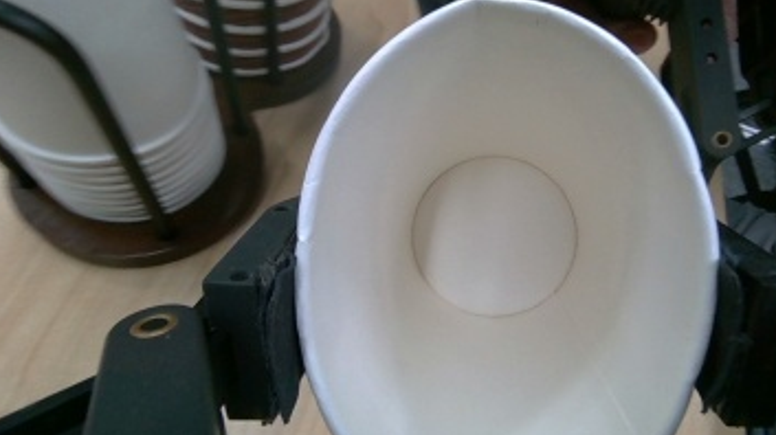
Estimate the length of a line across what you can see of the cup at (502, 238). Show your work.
Physical size ≈ 6.5 cm
Edge pixels: (297, 238), (715, 238)
Size in pixels = 715 - 297 = 418 px
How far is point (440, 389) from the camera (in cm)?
9.4
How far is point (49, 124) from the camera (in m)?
0.156
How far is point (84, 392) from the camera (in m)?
0.061
